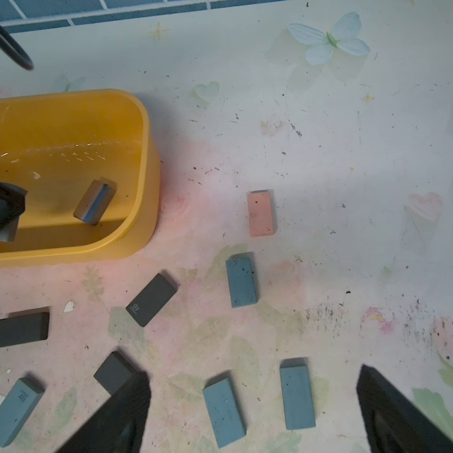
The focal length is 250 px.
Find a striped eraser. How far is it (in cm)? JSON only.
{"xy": [94, 202], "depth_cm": 27.5}
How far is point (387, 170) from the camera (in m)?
0.29
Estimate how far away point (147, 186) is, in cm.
23.5
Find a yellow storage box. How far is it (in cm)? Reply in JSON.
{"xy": [142, 156], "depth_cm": 23.8}
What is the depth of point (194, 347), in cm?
24.5
